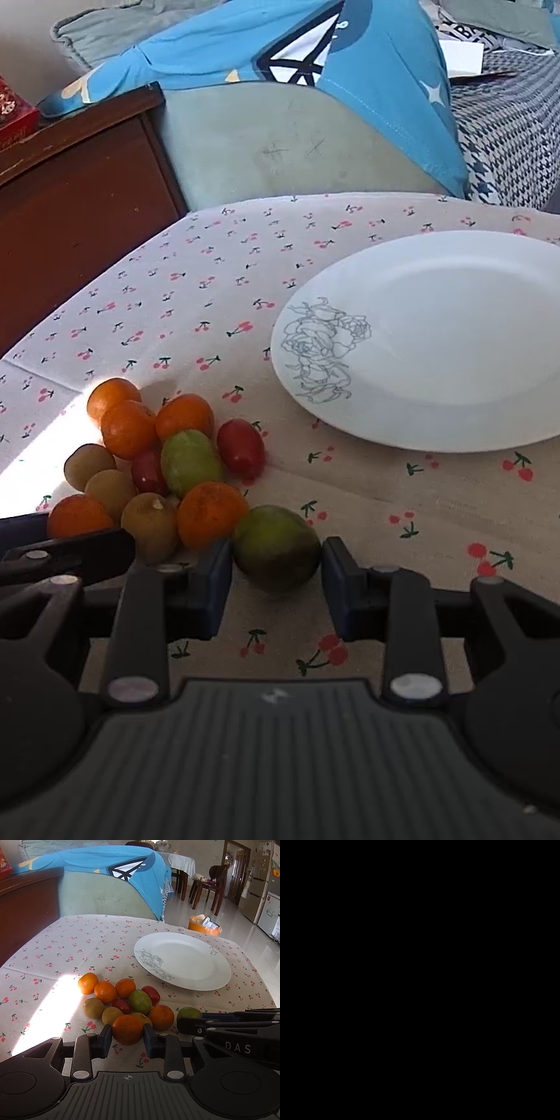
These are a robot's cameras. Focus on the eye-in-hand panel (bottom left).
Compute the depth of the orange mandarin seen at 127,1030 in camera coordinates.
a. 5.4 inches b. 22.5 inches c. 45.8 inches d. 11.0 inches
a.

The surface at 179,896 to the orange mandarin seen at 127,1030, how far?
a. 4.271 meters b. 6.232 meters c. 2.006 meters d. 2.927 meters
d.

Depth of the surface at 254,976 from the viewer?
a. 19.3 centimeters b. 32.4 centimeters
b.

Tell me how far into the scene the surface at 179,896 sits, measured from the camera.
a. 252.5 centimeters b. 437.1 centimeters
a.

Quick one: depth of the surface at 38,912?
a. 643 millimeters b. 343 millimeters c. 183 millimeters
b.

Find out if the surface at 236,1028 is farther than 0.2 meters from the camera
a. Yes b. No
b.

